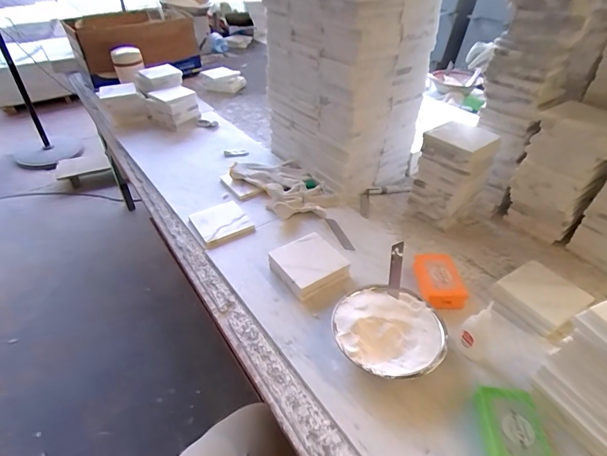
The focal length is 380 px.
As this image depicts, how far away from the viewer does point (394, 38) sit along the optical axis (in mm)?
680

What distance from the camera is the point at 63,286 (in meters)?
1.829

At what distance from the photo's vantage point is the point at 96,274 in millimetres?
1869

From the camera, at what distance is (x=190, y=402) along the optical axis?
52.77 inches

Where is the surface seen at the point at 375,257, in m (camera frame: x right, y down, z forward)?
(0.133, 0.055, 0.701)

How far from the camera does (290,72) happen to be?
31.39 inches

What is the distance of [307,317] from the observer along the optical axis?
0.582m

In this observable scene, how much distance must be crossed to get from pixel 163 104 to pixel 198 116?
104mm

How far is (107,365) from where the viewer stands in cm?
145.7

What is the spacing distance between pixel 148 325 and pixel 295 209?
1103mm

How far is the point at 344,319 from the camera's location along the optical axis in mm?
525

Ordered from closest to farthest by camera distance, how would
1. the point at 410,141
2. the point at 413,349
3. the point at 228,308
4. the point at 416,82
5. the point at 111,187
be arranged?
the point at 413,349
the point at 228,308
the point at 416,82
the point at 410,141
the point at 111,187

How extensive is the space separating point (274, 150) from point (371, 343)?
666mm

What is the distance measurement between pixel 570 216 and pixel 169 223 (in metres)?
0.754

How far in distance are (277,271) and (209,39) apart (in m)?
1.500

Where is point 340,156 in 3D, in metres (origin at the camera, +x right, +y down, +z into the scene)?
(0.079, -0.153, 0.807)

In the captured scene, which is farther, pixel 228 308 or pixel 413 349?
pixel 228 308

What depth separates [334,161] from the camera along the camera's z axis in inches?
32.65

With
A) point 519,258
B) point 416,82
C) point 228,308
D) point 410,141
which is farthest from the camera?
point 410,141

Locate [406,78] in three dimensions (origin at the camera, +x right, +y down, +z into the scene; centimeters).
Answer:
(20.5, -29.7, 75.4)

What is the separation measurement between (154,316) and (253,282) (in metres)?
1.136

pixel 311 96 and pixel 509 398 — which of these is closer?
pixel 509 398

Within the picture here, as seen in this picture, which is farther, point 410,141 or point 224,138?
point 224,138
